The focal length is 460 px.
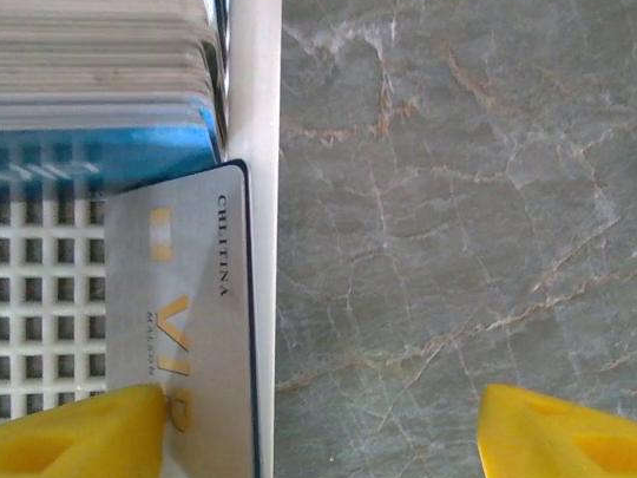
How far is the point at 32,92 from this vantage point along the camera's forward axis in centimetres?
6.2

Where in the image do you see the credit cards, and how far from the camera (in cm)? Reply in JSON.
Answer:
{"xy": [76, 37], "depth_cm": 6.3}

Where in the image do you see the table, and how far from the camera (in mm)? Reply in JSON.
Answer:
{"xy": [448, 189], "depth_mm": 132}

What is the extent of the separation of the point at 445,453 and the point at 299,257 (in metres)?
0.07

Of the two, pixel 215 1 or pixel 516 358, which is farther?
pixel 516 358

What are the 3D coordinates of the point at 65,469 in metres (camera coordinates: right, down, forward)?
(-0.034, 0.031, 0.063)

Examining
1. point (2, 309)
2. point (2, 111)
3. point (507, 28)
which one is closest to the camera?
point (2, 111)

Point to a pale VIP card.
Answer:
(186, 308)

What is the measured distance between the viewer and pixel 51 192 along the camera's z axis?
4.20 inches

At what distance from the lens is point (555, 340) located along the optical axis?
0.14 metres

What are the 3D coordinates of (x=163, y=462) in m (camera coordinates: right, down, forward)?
(-0.032, 0.046, 0.094)

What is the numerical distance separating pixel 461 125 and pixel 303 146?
4.6 centimetres

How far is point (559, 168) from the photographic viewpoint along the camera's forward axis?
13.7 cm

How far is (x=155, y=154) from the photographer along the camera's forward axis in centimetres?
8.0

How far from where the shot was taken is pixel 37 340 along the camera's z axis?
0.373 feet

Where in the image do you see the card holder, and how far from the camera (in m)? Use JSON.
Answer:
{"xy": [256, 72], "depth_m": 0.082}

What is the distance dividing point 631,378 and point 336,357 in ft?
0.31

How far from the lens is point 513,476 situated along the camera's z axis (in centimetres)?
7.9

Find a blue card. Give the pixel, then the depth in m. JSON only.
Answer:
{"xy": [70, 154], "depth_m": 0.077}

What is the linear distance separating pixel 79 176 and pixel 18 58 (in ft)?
0.11

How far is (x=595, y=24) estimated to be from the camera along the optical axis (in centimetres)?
13.8
